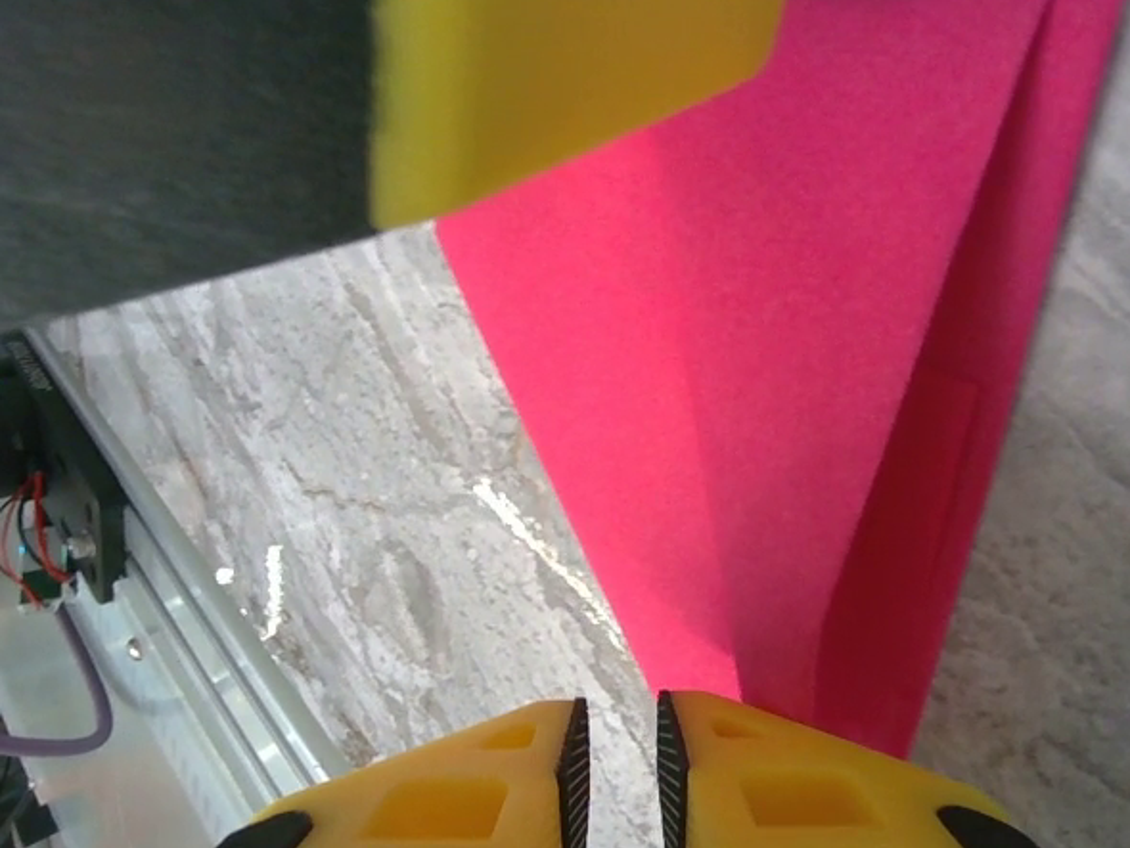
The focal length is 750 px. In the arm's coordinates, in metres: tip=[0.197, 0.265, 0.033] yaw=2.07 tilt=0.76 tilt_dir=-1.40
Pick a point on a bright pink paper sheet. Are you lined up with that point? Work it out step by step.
Bright pink paper sheet: pixel (755, 316)
Spot straight below the gripper: (724, 662)
Offset right in the image ≈ 0.006 m
Offset up in the image ≈ 0.050 m
Image right, in the arm's axes = (cos(yaw), sin(yaw)) = (cos(2.07), sin(2.07)) = (-0.479, 0.878)
Image up, in the arm's axes = (-sin(yaw), cos(yaw)) = (-0.878, -0.479)
Move = offset right × image right + offset up × image up = 0.006 × (-0.479, 0.878) + 0.050 × (-0.878, -0.479) = (-0.047, -0.019) m
Goal = tip + move = (0.197, 0.265) + (-0.047, -0.019) = (0.150, 0.246) m
Distance to move = √((-0.047)² + (-0.019)²) = 0.051 m
Lined up (within 0.02 m)? 0.051 ≥ 0.02, so no
